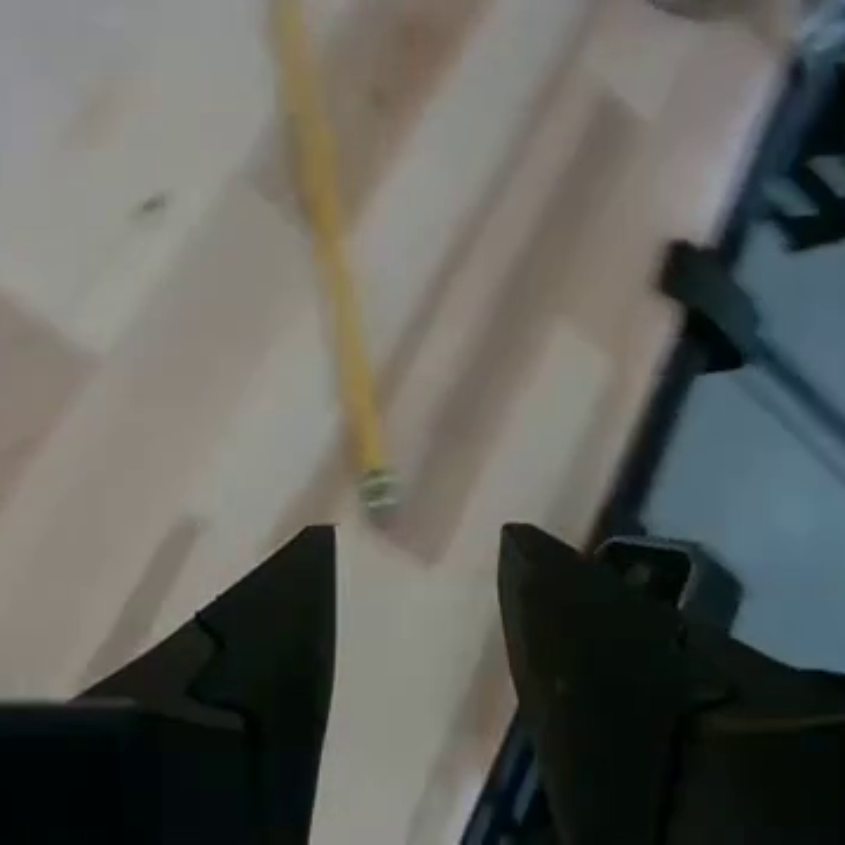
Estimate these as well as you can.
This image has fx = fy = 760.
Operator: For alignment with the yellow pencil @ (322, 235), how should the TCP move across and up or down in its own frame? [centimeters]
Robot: 2.2 cm left, 2.8 cm up
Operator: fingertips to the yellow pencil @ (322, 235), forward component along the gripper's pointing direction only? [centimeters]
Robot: 17.4 cm
